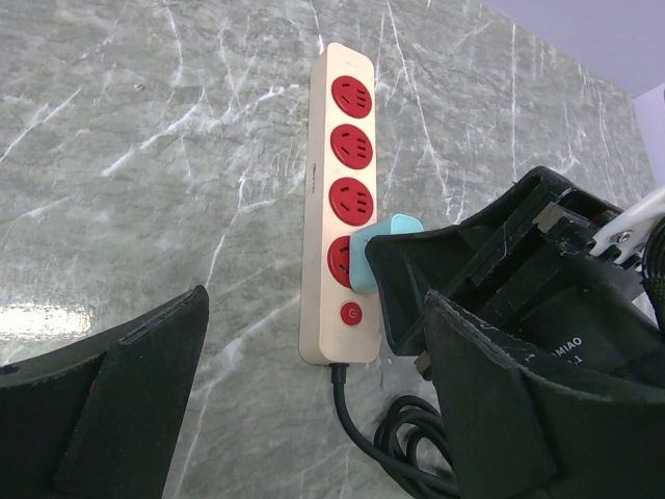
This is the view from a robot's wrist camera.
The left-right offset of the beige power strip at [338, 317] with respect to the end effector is 0.010 m to the right.
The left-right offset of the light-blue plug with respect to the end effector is 0.046 m to the right.
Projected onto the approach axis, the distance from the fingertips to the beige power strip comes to 0.052 m.
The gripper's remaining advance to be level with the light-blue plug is 0.087 m.
